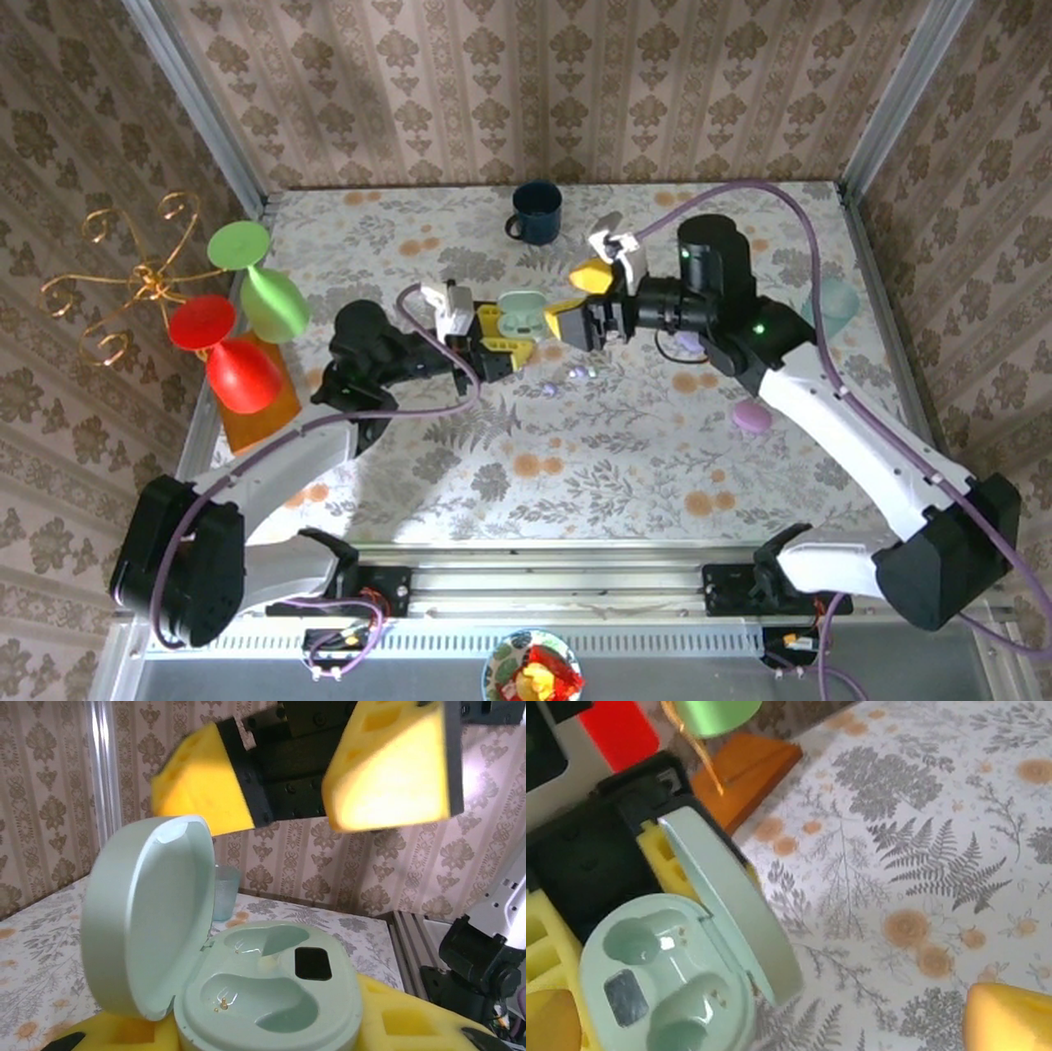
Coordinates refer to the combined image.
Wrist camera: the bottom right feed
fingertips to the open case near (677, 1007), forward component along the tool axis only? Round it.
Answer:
3 cm
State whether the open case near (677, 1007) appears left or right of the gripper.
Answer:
left
